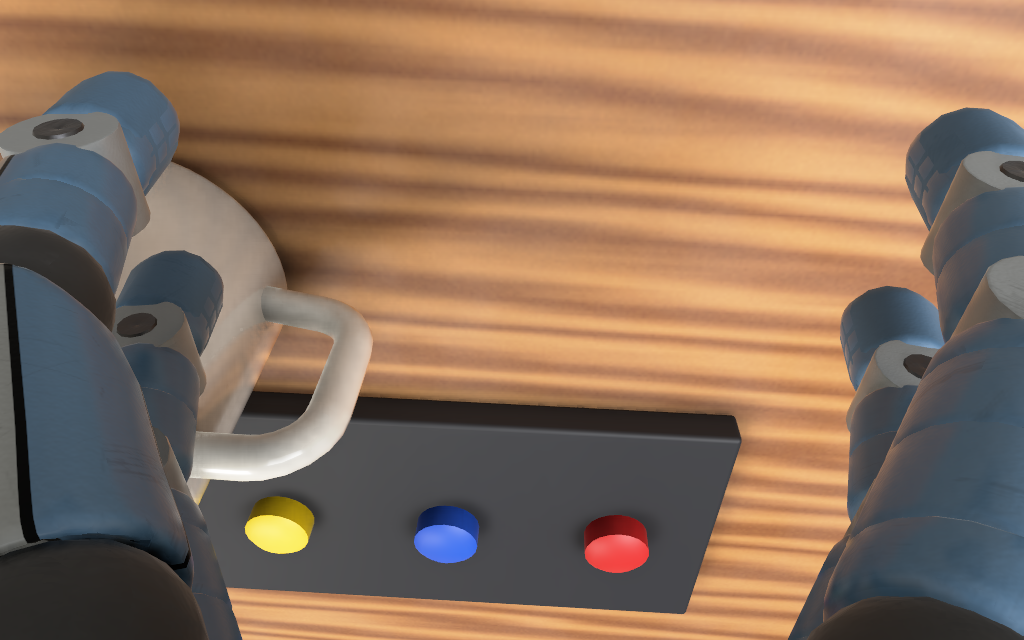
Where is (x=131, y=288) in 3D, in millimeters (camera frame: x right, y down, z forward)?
(-74, -6, 133)

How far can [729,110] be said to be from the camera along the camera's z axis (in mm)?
191

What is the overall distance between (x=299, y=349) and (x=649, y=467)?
0.453ft

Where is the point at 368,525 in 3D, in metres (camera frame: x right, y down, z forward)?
(-0.061, 0.087, 0.292)

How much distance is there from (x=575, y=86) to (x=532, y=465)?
0.142 meters

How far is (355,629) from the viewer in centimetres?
37.3

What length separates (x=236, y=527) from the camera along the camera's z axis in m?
0.298

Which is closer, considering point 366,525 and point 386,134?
point 386,134

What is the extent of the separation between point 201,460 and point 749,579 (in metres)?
0.265

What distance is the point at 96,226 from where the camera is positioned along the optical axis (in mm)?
88

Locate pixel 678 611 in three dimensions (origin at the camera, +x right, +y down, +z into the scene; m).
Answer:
(0.078, 0.136, 0.321)

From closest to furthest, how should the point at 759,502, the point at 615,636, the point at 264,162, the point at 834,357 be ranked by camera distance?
the point at 264,162, the point at 834,357, the point at 759,502, the point at 615,636

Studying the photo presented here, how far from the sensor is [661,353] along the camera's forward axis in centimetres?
24.5

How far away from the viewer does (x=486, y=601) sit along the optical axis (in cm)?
32.4

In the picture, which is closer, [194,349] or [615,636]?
[194,349]

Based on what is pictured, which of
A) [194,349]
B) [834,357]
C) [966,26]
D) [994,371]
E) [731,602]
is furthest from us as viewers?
[731,602]

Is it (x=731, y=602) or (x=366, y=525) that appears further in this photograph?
(x=731, y=602)

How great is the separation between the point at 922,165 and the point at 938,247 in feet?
0.081

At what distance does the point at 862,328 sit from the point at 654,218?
0.089 m

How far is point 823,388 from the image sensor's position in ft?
0.824

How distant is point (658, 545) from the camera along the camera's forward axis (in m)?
0.291

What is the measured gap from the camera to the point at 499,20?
179 millimetres

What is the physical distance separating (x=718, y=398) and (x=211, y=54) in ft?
0.660
